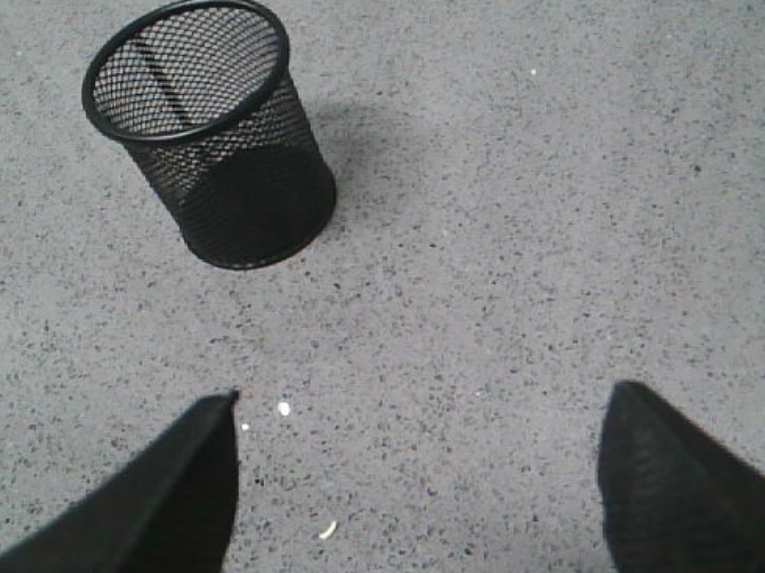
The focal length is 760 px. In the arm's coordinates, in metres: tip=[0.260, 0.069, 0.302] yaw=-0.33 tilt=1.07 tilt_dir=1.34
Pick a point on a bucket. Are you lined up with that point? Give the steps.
Bucket: at (214, 136)
Spot straight below the gripper: below the image
Error right in the image ~ -0.095 m
Error up in the image ~ 0.177 m
Image right, in the arm's axes = (cos(yaw), sin(yaw)) = (cos(-0.33), sin(-0.33)) = (0.946, -0.324)
Image up, in the arm's axes = (-sin(yaw), cos(yaw)) = (0.324, 0.946)
Move = error right * image right + error up * image up = -0.095 * (0.946, -0.324) + 0.177 * (0.324, 0.946) = (-0.033, 0.198) m
Target = tip + move = (0.260, 0.069) + (-0.033, 0.198) = (0.227, 0.267) m
Length of the move = sqrt((-0.033)**2 + 0.198**2) = 0.201 m
Lined up (within 0.02 m)? 0.201 >= 0.02, so no
